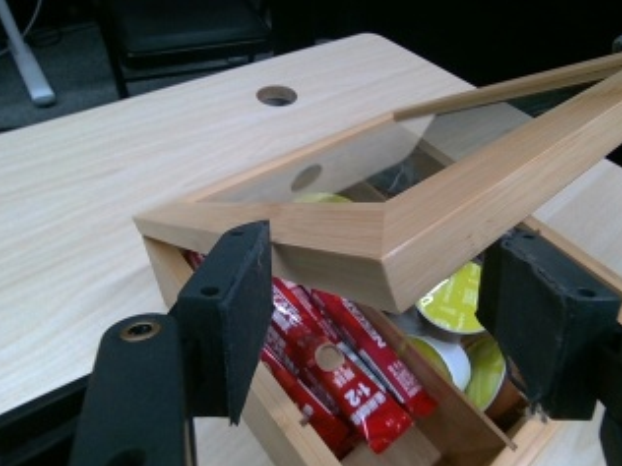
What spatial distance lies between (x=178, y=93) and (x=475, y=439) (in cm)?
47.9

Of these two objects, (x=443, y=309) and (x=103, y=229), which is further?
(x=103, y=229)

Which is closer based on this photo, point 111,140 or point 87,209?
point 87,209

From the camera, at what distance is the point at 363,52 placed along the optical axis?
63.2 centimetres

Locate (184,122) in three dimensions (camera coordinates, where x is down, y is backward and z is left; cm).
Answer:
(-12.1, -48.1, 13.8)

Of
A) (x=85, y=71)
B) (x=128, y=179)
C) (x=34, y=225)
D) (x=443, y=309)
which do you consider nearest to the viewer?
(x=443, y=309)

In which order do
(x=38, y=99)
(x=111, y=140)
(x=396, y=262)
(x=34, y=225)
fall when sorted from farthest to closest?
(x=38, y=99)
(x=111, y=140)
(x=34, y=225)
(x=396, y=262)

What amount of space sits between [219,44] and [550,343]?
120.4 centimetres

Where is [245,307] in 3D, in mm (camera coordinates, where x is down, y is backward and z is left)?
(14, -81, 12)

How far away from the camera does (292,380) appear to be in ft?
0.717

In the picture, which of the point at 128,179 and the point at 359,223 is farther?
the point at 128,179

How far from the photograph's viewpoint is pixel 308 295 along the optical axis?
0.818 ft

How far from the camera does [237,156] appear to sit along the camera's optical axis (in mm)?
447

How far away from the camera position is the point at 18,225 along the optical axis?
0.368 m

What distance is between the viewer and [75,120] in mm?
471

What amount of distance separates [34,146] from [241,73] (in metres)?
0.252

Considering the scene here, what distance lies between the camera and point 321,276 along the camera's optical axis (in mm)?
103

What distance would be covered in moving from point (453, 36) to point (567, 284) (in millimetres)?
1229

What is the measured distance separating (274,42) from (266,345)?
1.170 metres

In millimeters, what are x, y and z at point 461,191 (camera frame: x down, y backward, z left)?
(-10, -105, -38)

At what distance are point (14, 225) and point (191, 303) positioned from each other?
37.0 cm

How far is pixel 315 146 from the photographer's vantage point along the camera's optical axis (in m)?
0.349

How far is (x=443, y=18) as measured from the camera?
112.8 cm
